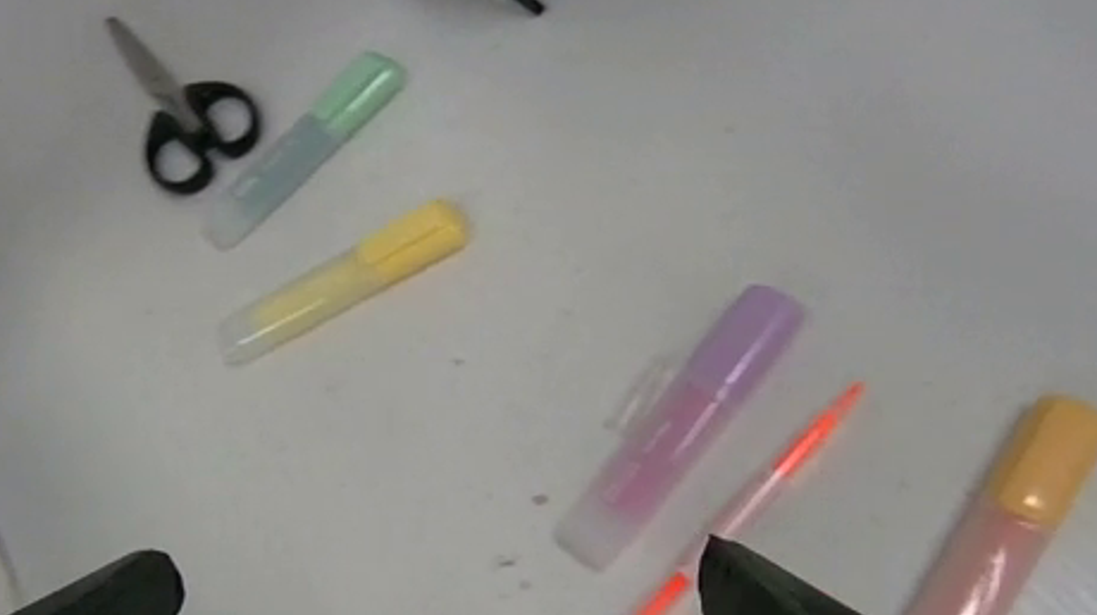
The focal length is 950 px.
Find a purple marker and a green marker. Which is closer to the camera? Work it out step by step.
Purple marker: at (754, 332), depth: about 33.7 cm
Green marker: at (373, 79), depth: about 44.2 cm
Compare the depths: 33.7 < 44.2
Answer: purple marker
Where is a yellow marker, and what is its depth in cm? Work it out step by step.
Position in the image: (430, 234)
Endpoints: (223, 344), (460, 217)
Apparent span = sqrt((460 - 223)^2 + (344 - 217)^2) = 269 px
Actual span: about 11.9 cm
Distance from the camera = focal length * actual span / apparent span = 950 * 11.9 / 269 = 42.0 cm
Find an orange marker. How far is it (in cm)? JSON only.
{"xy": [759, 492], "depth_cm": 32.9}
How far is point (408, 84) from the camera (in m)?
0.45
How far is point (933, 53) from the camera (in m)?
0.37
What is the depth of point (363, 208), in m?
0.43
